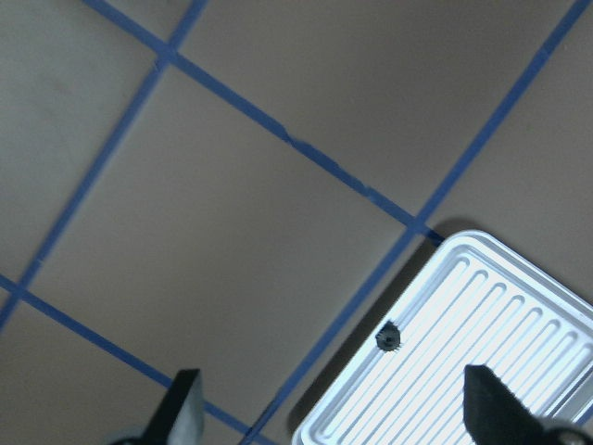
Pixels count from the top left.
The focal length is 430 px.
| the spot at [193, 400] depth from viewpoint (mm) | 133 |
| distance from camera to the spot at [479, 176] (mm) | 346 |
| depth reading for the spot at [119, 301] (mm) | 372 |
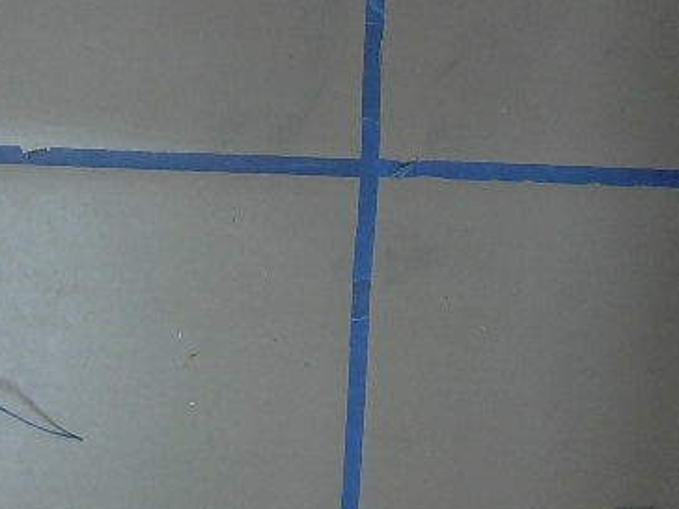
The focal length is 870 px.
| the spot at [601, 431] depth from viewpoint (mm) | 512 |
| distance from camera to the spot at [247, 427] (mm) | 501 |
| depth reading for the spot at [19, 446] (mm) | 497 |
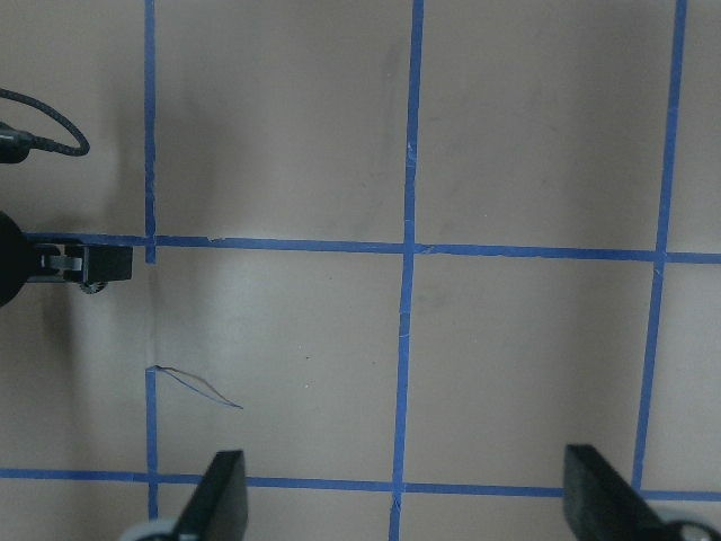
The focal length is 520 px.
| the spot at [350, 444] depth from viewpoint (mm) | 523 |
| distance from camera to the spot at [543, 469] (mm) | 524 |
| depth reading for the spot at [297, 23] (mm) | 475 |
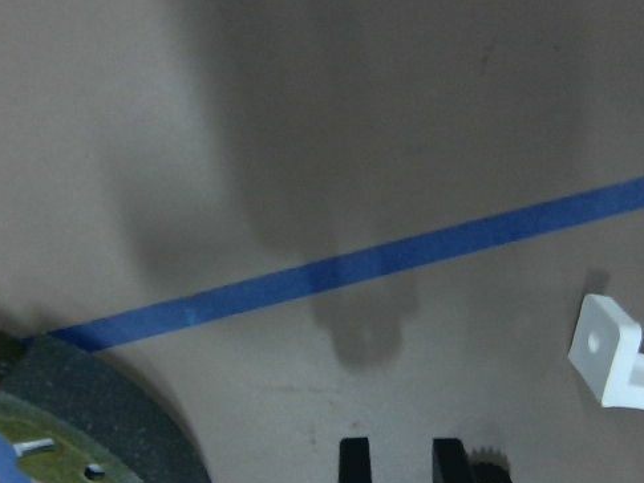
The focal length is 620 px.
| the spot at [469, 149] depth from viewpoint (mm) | 175 |
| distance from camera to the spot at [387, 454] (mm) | 205 |
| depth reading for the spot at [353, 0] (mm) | 161 |
